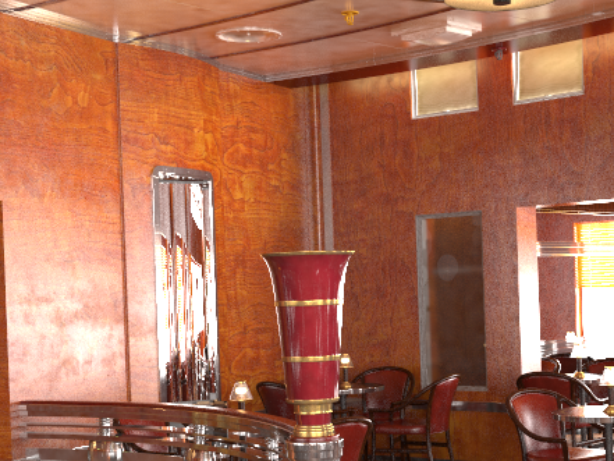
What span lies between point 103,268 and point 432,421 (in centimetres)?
260

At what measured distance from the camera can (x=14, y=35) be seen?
7.59 metres

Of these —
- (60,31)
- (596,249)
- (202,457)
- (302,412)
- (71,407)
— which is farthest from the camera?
(596,249)

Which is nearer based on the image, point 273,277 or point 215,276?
point 273,277

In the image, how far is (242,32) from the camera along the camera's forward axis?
8.57 meters

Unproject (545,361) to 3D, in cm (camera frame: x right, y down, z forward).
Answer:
(194, 107, 994)

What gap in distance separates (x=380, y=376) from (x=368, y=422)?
3.73 meters

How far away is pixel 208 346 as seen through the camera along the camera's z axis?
9104 mm

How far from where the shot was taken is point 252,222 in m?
9.82

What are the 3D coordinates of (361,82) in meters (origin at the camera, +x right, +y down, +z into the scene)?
(0.46, -1.24, 10.53)

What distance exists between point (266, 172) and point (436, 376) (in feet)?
7.10

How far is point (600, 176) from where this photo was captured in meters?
8.92

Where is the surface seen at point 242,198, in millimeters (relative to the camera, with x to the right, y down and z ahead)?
(-492, -245, 9718)

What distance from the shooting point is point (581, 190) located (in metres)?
9.06

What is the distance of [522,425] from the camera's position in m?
7.08

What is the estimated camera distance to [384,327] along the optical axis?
10.3 metres

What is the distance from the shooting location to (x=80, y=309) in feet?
26.1

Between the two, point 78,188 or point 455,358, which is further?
point 455,358

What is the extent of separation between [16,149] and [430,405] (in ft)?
11.2

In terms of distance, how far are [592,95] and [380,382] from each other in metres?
2.89

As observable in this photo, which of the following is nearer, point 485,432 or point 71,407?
point 71,407

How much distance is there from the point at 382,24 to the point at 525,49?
1295 millimetres

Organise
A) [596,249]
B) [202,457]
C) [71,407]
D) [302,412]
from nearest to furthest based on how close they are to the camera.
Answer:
[302,412]
[202,457]
[71,407]
[596,249]
